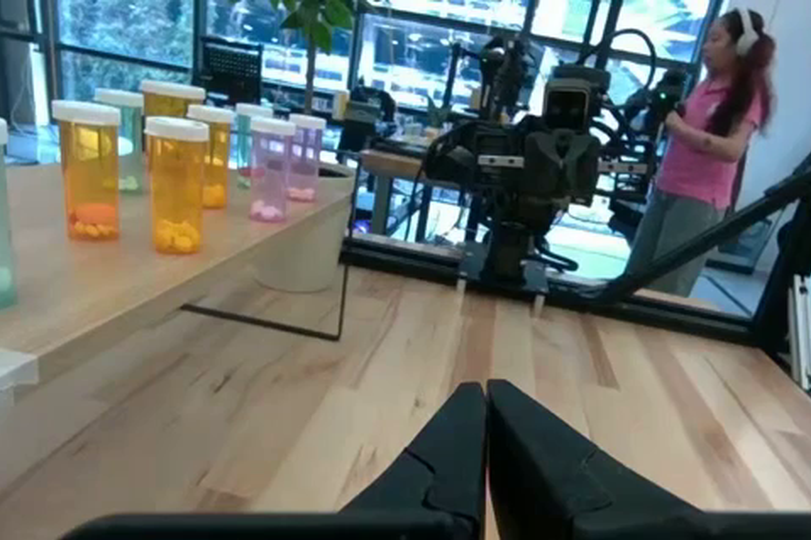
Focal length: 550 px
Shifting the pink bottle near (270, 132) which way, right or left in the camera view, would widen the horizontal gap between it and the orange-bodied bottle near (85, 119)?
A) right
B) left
A) right
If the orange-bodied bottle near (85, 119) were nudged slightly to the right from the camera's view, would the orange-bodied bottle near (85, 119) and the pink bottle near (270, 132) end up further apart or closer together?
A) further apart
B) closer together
B) closer together
